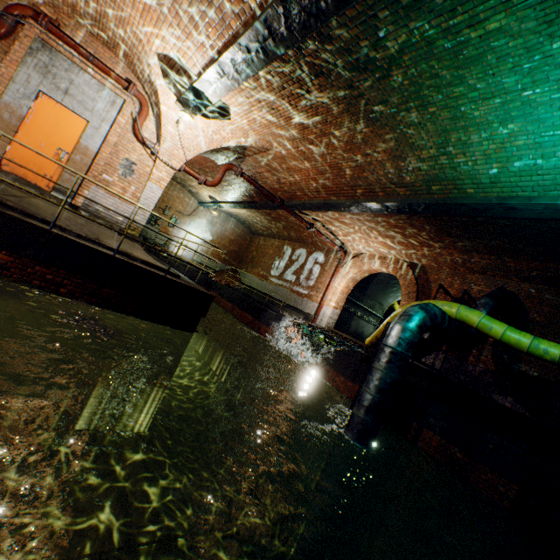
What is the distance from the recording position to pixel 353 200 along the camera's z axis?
8508mm

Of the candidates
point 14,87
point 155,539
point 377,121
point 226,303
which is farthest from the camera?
point 226,303

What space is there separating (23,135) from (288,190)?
7.52m

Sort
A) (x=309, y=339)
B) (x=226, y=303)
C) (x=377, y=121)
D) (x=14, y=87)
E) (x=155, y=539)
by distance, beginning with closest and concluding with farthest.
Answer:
1. (x=377, y=121)
2. (x=155, y=539)
3. (x=14, y=87)
4. (x=309, y=339)
5. (x=226, y=303)

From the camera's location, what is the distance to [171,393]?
12.5 m

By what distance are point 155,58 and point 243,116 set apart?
2.34 meters

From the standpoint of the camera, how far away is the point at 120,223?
839 cm

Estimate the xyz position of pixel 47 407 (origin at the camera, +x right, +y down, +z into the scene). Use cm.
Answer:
(-532, 291, 641)

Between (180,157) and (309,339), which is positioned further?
(309,339)

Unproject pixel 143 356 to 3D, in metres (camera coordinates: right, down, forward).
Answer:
(-3.62, 2.02, 7.40)

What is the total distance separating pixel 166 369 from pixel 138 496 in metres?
2.90

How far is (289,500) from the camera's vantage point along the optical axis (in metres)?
8.52

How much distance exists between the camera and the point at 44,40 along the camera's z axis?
6602 millimetres

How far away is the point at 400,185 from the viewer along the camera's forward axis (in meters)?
6.93

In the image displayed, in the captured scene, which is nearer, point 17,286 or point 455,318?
point 17,286

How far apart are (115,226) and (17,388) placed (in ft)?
15.0

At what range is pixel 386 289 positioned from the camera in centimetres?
1644

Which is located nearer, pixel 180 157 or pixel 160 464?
pixel 160 464

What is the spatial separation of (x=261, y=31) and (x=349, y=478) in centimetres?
786

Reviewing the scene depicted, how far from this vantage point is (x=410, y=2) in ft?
10.9

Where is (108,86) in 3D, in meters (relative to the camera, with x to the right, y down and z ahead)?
(-4.54, -5.14, 7.43)

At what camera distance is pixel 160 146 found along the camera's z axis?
27.0 feet

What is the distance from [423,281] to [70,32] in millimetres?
13174
